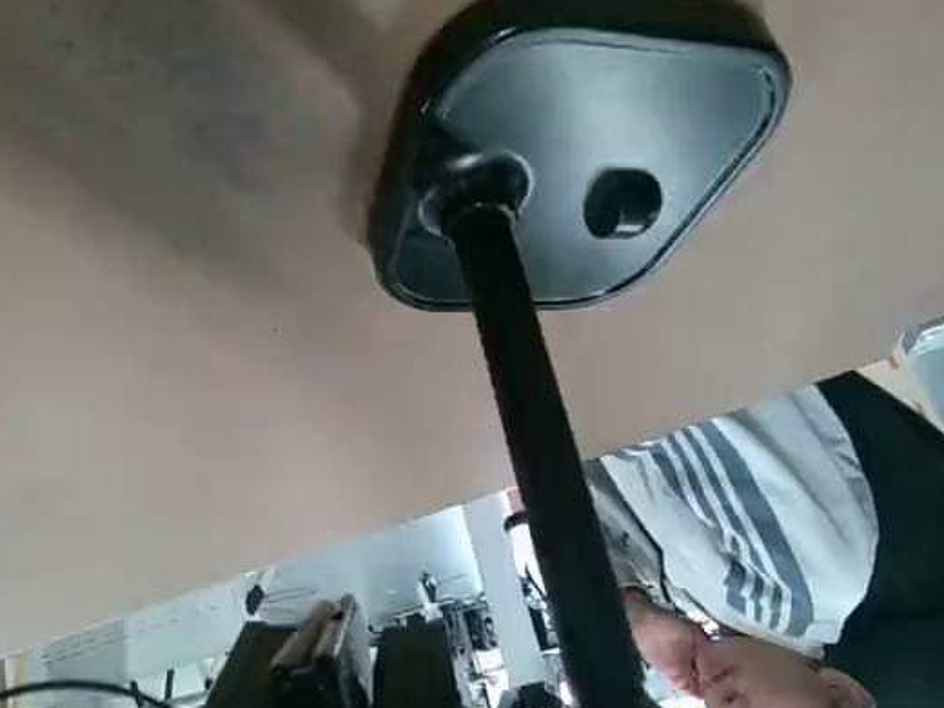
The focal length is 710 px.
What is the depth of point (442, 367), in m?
0.383
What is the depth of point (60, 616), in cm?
71.9
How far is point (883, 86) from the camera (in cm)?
25.0
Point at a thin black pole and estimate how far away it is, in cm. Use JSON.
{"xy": [599, 659], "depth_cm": 17.2}
